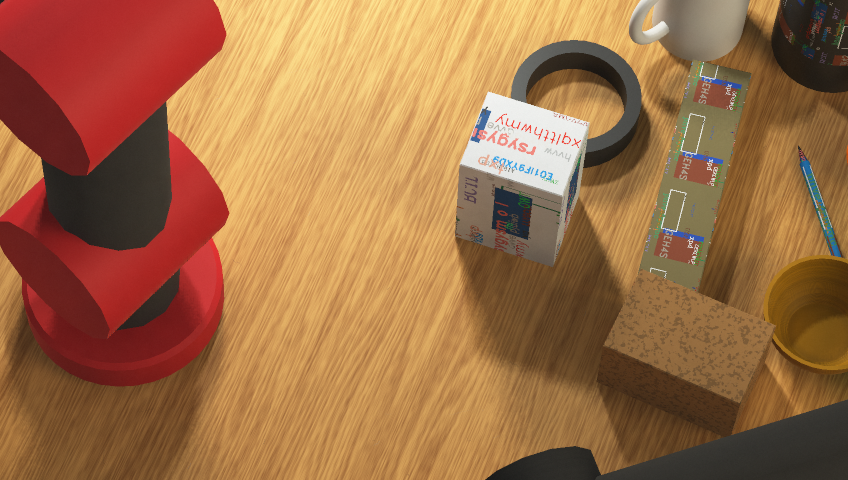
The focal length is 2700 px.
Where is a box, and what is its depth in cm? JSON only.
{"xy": [695, 174], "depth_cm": 197.9}
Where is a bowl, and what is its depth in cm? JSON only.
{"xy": [811, 313], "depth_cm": 196.4}
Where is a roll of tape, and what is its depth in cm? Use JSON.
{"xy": [597, 65], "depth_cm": 204.8}
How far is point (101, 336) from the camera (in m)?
1.849
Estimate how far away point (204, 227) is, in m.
1.849
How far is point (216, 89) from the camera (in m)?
2.046
